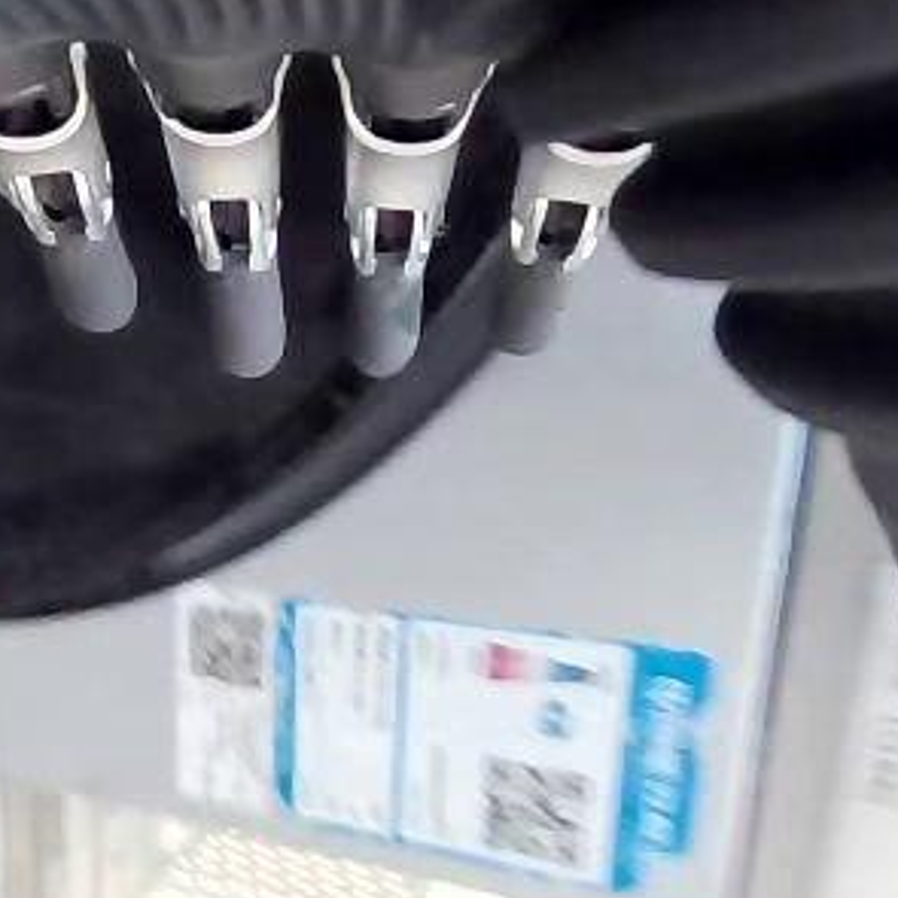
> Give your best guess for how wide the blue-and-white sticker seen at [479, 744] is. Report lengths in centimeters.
6.6 cm.
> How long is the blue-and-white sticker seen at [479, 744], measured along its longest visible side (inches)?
5.8 in.
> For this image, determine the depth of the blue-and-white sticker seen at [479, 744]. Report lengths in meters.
0.256 m.
